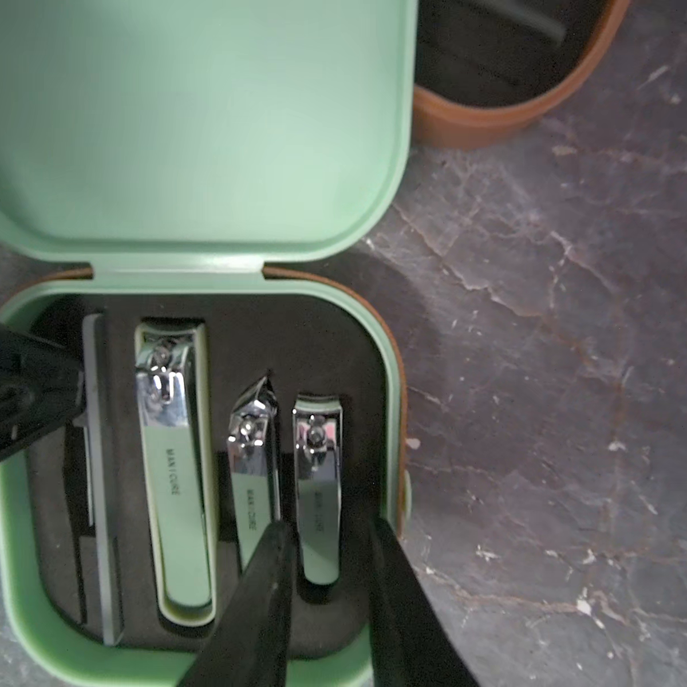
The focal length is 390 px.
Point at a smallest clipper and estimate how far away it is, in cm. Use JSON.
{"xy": [315, 453], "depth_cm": 10.2}
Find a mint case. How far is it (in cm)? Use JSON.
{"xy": [8, 535], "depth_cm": 11.0}
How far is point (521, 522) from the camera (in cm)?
11.7
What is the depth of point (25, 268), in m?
0.115
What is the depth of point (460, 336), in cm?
11.1
